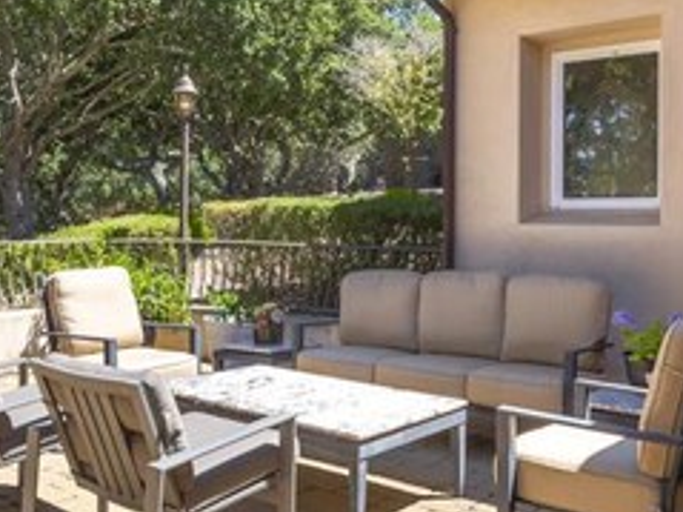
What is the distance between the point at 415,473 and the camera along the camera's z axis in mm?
4706

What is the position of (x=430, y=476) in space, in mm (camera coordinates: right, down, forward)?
(496, 1227, 4644)

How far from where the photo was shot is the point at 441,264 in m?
6.57

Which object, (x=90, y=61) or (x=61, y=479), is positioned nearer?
(x=61, y=479)

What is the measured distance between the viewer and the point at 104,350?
5.61 metres

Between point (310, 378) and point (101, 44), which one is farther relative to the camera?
point (101, 44)

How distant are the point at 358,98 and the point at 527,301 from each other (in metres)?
13.3

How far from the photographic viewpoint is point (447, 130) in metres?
6.19

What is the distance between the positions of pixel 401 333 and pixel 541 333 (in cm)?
105

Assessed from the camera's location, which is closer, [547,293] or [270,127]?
[547,293]

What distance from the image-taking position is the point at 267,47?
14973mm

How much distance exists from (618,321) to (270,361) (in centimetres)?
248

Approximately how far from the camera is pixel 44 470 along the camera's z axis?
473cm

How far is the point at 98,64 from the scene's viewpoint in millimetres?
17389

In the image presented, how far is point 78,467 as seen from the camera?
10.5ft

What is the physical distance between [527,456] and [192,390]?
1868mm

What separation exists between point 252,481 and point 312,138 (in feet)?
59.4

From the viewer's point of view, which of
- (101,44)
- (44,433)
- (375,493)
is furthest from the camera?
(101,44)

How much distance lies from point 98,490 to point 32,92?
15.3 meters

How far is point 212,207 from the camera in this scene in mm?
10827

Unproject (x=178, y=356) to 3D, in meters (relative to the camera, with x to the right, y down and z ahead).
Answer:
(-1.12, 0.68, 5.67)

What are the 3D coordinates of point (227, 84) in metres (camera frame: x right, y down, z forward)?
(-2.23, -3.36, 15.90)

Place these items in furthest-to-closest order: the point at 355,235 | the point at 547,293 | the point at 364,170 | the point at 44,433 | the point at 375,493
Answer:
the point at 364,170 > the point at 355,235 > the point at 547,293 > the point at 375,493 > the point at 44,433
